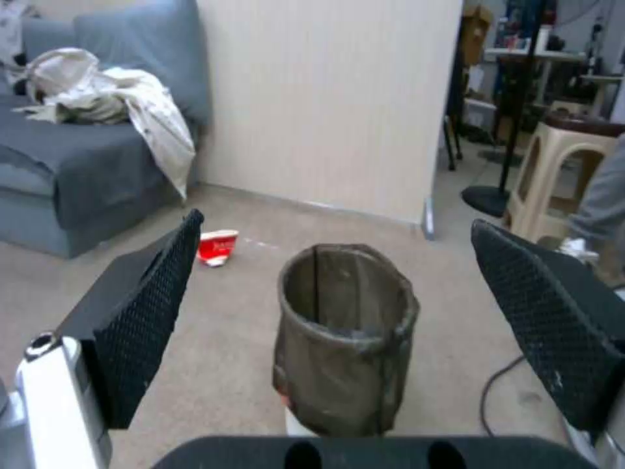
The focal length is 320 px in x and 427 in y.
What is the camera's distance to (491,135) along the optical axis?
126.41 inches

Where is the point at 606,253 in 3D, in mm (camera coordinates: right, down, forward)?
(1099, 54, 1184)

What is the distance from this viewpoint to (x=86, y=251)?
1.071m

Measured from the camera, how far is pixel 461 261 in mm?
1284

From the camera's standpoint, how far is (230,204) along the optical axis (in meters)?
1.507

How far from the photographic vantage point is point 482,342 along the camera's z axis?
0.915 m

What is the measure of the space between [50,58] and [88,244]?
681 millimetres

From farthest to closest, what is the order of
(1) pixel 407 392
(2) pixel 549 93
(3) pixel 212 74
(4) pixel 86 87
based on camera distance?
(2) pixel 549 93, (3) pixel 212 74, (4) pixel 86 87, (1) pixel 407 392

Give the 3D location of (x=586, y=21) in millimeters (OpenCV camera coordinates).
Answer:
(3408, -1991, 3943)

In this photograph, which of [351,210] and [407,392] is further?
[351,210]

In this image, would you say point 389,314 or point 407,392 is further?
point 407,392

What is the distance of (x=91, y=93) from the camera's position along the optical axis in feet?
4.021

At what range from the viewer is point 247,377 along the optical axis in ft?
2.394

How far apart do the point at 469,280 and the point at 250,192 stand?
3.489ft

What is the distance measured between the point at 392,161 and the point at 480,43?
326.1 centimetres

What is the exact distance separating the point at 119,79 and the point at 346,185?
103.6cm

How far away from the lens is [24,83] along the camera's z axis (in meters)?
1.511

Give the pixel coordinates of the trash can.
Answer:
(347, 335)
